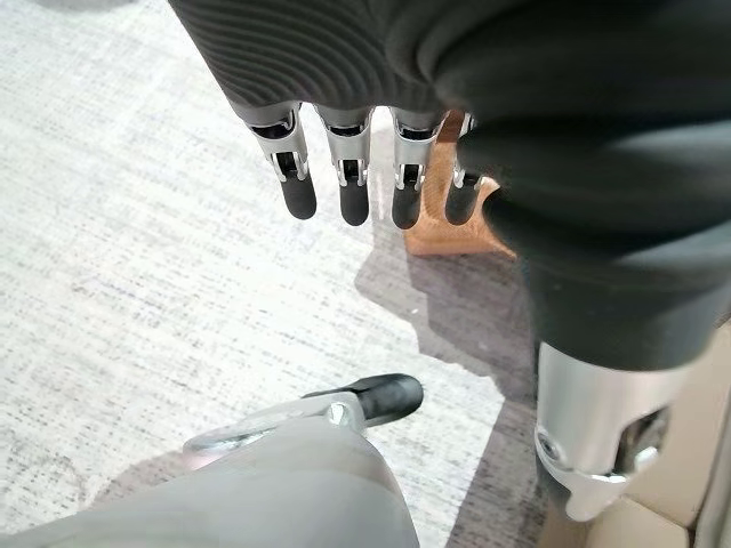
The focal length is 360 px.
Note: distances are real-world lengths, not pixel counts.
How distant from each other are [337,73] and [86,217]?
0.66m

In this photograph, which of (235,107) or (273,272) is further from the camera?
(273,272)

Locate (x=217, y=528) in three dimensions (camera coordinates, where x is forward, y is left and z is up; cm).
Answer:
(14.9, 6.4, -9.7)

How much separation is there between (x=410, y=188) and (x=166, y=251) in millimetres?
522

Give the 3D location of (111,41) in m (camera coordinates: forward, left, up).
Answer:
(0.639, 0.469, 0.455)

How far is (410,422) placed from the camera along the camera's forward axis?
54.0cm

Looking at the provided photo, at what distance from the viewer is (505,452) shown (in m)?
0.55

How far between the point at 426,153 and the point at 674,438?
1.189ft

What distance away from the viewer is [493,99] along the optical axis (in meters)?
0.06

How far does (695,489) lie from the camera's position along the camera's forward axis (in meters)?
0.31

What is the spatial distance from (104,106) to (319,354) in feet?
1.84

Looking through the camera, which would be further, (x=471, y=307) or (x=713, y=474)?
(x=471, y=307)

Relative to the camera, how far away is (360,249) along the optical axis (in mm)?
595

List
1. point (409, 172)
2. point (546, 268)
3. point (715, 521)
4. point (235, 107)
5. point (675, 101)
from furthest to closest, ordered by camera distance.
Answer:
point (715, 521) → point (409, 172) → point (235, 107) → point (546, 268) → point (675, 101)

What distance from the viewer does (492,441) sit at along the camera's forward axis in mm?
546

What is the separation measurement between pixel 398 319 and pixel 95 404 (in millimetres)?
453

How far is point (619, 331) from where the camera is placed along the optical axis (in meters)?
0.06

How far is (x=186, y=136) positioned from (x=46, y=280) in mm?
312

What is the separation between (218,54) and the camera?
80 millimetres

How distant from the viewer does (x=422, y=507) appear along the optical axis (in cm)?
51.5

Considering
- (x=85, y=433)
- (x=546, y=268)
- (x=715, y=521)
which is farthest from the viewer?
(x=85, y=433)

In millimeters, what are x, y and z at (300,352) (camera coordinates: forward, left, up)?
(548, 110, -88)

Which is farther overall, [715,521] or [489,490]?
[489,490]
